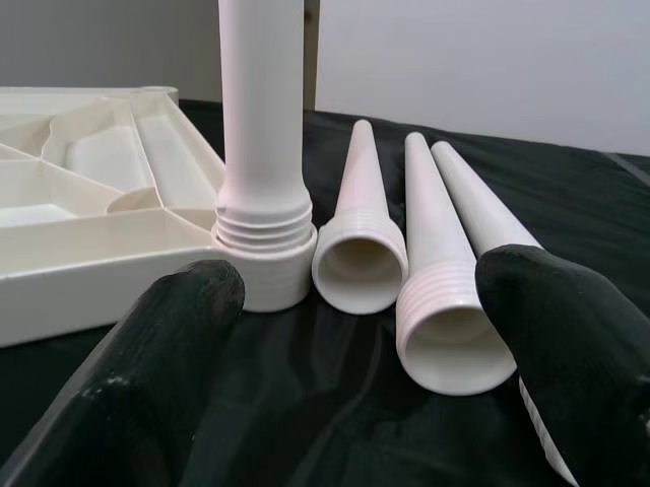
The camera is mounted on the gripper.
The distance between the lens and the surface at 143,191 is two hundred twenty-seven millimetres.
The distance between the lens and the surface at 371,199 is two hundred thirty-six millimetres.
The distance between the lens and the surface at 240,143 is one hundred seventy-three millimetres.
The distance between the lens and the surface at 476,403 is one hundred fifty-four millimetres.
The distance between the lens and the surface at 138,234 is two hundred eleven millimetres.
The distance between the lens and the surface at 343,467 is one hundred thirty-one millimetres.
